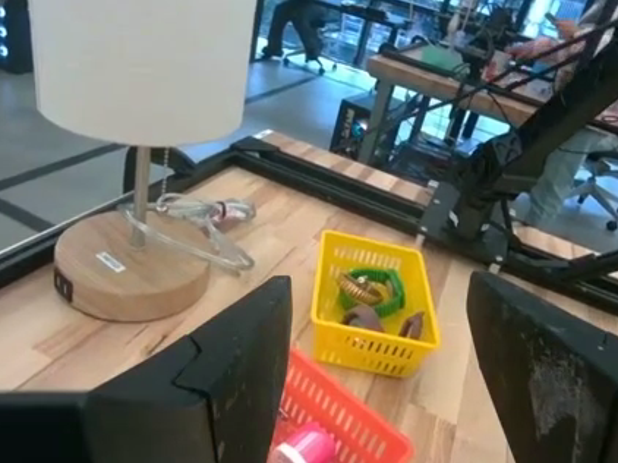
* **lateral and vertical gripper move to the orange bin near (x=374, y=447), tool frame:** Right 1.1 cm, down 20.7 cm
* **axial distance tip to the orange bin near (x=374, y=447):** 15.0 cm
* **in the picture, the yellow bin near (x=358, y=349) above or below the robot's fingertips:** Below
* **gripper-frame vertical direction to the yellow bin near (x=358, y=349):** Down
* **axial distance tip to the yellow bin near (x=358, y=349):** 25.2 cm
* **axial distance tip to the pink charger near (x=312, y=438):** 15.4 cm
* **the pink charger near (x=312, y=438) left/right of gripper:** Left
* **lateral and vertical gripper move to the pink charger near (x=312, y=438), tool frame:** Left 3.1 cm, down 20.3 cm
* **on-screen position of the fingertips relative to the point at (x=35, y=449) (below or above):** Above
